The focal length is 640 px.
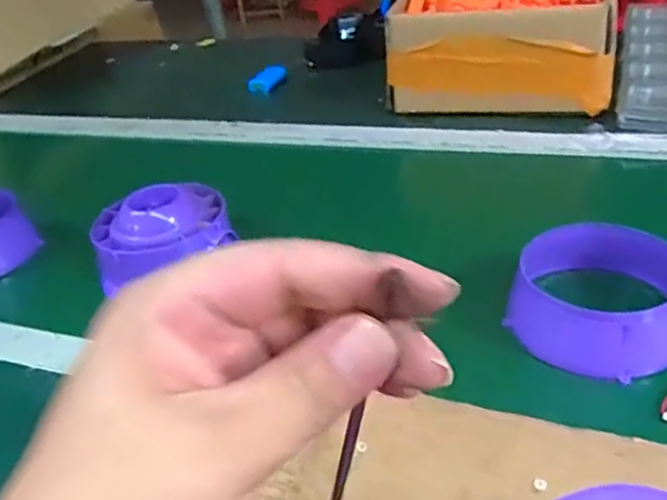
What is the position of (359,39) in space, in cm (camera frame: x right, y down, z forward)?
(4.5, -36.6, 111.2)

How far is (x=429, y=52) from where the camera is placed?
788mm

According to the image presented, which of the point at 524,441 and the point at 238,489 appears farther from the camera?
the point at 524,441

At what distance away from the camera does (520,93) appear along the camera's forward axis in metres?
0.79

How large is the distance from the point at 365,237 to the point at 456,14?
0.55 metres

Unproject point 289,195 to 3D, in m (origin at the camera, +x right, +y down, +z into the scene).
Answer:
(-0.087, -0.109, 1.267)

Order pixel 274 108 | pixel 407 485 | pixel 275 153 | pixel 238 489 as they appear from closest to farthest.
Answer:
pixel 238 489
pixel 407 485
pixel 274 108
pixel 275 153

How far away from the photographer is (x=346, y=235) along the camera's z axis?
1260 millimetres

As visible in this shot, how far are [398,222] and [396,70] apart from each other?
40.2 centimetres

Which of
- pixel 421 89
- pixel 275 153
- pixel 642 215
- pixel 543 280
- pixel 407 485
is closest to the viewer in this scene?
pixel 407 485

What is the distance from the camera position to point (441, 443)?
15.42 inches

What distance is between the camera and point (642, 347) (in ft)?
1.42

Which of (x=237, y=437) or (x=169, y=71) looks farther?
(x=169, y=71)

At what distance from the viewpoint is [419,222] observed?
114.0 cm

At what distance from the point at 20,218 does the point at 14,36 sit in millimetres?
548

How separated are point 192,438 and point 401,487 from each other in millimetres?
243

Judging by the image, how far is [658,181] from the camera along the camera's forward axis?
0.93 metres

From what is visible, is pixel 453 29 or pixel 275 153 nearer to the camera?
pixel 453 29

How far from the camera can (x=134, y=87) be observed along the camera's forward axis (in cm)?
129.8

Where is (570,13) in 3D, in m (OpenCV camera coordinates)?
(0.267, -0.267, 0.721)

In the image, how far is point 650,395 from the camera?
3.174 ft

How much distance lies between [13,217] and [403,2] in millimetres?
559

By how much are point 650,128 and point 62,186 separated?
1004 mm
